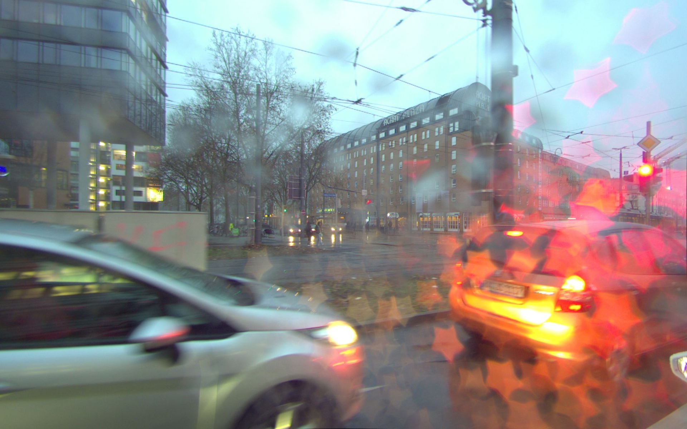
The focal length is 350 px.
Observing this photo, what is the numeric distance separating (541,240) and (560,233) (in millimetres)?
669

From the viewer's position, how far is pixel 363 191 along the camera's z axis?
2235 cm

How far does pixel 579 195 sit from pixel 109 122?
3646cm

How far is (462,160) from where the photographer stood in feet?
24.1

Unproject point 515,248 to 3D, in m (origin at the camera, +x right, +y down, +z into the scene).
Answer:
(1.88, 0.34, 3.90)

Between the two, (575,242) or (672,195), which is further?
(672,195)

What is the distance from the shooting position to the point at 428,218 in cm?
7767

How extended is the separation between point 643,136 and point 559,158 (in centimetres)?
233

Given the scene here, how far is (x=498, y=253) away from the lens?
4118mm

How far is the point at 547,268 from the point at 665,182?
10.9 meters

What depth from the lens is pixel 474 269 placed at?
12.1 ft

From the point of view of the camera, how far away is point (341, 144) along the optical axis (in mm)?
21933

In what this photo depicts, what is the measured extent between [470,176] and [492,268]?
414 cm

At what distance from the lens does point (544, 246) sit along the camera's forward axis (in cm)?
392

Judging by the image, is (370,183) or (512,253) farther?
(370,183)

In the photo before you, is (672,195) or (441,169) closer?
(672,195)

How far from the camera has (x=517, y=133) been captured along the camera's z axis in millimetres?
7063

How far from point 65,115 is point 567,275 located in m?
38.4

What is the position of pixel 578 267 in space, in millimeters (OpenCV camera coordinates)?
(2057, 426, 3117)

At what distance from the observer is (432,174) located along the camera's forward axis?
76059 millimetres

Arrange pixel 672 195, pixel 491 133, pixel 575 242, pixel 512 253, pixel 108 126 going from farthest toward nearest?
pixel 108 126 > pixel 672 195 > pixel 491 133 > pixel 512 253 > pixel 575 242

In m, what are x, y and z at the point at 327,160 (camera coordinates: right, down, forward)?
(-3.37, -9.97, 64.32)

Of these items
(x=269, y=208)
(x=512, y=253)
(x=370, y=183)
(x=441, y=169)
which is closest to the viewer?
(x=512, y=253)
